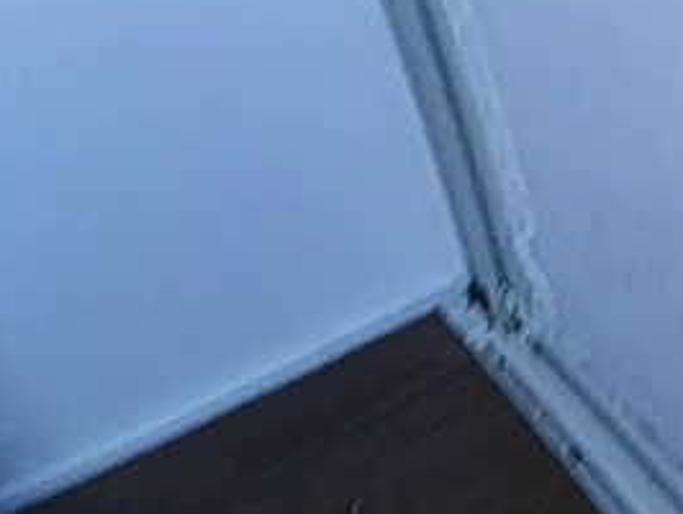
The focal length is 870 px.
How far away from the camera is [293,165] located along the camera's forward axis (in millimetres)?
543

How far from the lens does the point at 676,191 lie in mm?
369

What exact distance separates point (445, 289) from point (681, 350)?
223 millimetres

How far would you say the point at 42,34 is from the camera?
1.503 feet

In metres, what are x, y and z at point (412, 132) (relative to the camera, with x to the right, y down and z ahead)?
(0.047, -0.081, 0.566)

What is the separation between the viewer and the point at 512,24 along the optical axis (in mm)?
447

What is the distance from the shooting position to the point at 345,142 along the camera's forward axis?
21.66 inches

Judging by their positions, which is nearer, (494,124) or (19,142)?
(19,142)

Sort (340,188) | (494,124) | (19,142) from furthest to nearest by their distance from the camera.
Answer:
(340,188) → (494,124) → (19,142)

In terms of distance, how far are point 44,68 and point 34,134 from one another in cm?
4.0

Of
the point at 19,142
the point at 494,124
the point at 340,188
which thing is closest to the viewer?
the point at 19,142

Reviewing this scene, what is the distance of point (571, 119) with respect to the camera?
43.5 centimetres

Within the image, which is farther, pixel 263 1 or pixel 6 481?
pixel 6 481

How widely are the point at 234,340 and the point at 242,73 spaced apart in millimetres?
177

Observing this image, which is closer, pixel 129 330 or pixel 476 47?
pixel 476 47

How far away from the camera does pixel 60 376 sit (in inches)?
21.06

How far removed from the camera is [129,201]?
0.51 metres

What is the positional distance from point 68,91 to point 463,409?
0.30 meters

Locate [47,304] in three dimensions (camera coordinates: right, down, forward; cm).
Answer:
(-18.1, 2.8, 51.5)

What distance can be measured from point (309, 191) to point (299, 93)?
64mm

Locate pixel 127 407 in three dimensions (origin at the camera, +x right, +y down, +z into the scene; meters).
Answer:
(-0.142, 0.099, 0.561)

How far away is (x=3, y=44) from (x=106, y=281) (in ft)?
0.52

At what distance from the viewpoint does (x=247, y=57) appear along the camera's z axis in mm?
508
